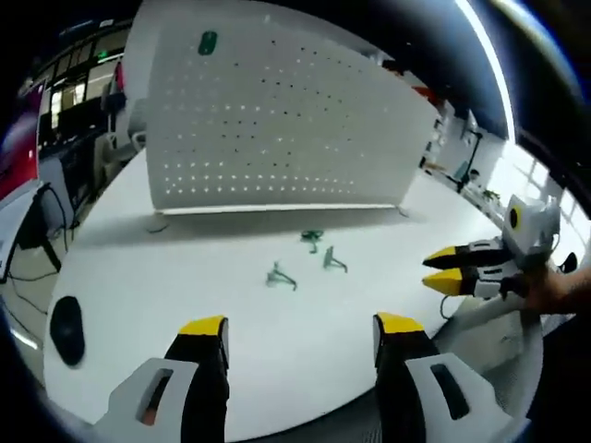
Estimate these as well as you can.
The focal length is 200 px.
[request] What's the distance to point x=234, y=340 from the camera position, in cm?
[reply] around 18.8 cm
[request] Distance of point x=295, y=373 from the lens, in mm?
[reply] around 171 mm
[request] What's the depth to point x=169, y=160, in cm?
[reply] around 27.2 cm
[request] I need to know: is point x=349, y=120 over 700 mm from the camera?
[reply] no
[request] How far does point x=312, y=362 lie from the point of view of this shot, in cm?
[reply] around 18.6 cm
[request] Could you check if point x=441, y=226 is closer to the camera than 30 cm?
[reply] no
